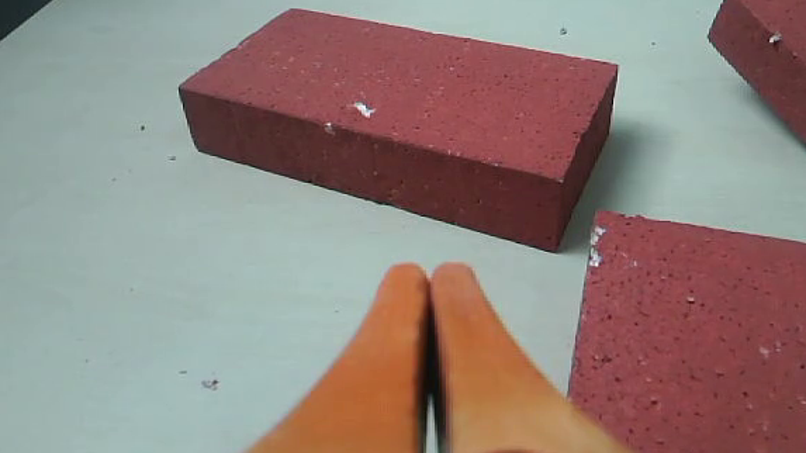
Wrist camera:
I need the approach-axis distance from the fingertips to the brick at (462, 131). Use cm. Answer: 24.3
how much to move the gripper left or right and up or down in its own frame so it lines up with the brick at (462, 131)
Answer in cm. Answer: right: 1.9 and down: 5.5
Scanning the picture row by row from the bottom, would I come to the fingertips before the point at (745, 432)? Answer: no
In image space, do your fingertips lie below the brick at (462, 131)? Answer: yes
